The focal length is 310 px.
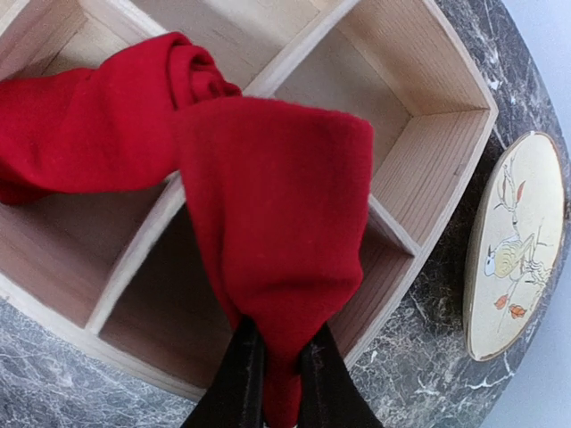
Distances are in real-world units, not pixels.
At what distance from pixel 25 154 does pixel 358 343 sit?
0.398ft

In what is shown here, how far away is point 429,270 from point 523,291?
0.164 m

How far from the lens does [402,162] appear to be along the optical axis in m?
0.135

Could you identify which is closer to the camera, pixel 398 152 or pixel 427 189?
pixel 427 189

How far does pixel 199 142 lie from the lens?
0.066m

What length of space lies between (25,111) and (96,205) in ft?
0.149

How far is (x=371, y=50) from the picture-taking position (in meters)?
0.127

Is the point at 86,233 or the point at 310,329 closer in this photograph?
the point at 310,329

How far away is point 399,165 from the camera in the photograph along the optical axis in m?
0.136

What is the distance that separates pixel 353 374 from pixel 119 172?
175 mm

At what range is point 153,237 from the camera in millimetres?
67

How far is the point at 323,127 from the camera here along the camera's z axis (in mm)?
62

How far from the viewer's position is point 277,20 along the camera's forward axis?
0.116 meters

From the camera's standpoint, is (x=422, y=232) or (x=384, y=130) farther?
(x=384, y=130)

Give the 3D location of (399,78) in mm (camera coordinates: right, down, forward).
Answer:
(60, -67, 133)

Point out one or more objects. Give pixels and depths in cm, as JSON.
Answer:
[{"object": "wooden tray", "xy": [446, 53], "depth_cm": 9.9}, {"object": "oval plate", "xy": [517, 241], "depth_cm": 21.0}]

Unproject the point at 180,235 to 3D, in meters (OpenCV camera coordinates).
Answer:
(-0.038, 0.008, 0.117)

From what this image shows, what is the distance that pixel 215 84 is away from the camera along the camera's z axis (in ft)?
0.217
